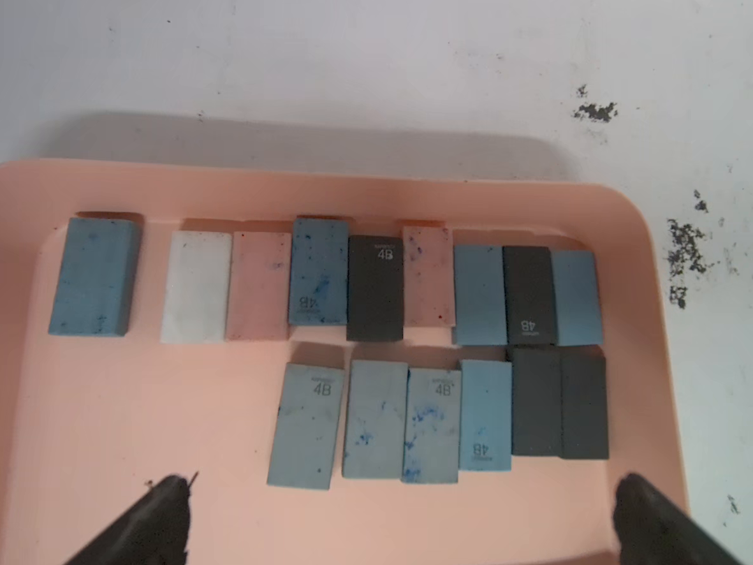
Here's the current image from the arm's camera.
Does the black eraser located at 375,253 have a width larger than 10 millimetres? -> yes
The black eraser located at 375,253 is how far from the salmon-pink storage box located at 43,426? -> roughly 145 millimetres
